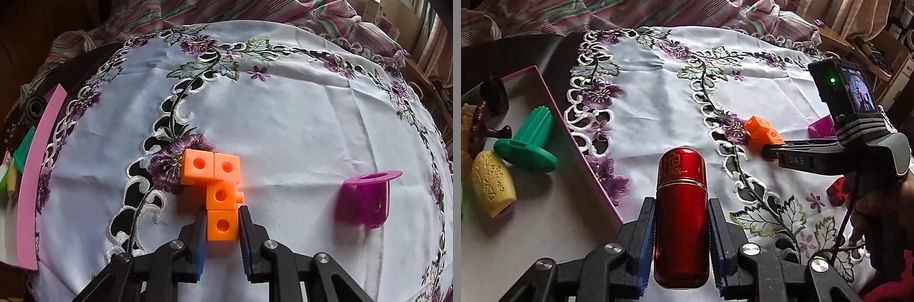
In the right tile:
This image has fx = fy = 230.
The true width of the red canister at pixel column 682, row 219 is 2.4 centimeters.
Between the embroidered cloth at pixel column 667, row 91 and the red canister at pixel column 682, row 219, the one lying at greater depth is the embroidered cloth.
